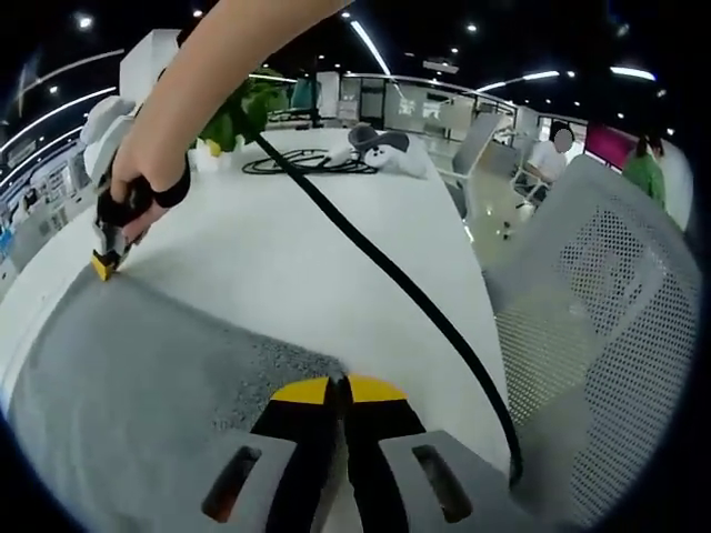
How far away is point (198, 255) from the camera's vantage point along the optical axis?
214 millimetres

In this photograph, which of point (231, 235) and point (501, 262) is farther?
point (231, 235)

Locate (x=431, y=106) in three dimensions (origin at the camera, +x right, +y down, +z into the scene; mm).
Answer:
(2119, -4127, 4561)

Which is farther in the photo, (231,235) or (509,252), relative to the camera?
(231,235)

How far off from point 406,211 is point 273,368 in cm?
26.1

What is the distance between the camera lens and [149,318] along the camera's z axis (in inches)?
5.65

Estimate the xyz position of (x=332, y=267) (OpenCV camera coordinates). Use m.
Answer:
(-0.013, -0.003, 0.206)

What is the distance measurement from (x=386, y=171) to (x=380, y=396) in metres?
0.475

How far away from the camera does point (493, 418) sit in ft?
0.325

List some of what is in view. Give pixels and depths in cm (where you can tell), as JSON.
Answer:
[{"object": "grey towel", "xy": [134, 378]}, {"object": "white table", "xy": [289, 255], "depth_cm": 21.7}, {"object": "coil", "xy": [306, 161]}, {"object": "green plant", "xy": [239, 111]}, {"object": "grey mesh chair", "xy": [600, 333]}, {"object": "black cable", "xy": [407, 285]}]

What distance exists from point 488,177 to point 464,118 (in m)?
2.040

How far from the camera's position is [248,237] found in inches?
9.56

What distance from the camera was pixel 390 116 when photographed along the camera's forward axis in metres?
5.019

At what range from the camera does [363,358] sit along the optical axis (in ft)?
0.449

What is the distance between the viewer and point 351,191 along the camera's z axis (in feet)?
1.177

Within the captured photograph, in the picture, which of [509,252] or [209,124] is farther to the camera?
[209,124]

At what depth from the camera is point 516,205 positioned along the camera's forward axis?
2.673 meters

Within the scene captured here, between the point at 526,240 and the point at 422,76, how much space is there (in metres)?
6.506
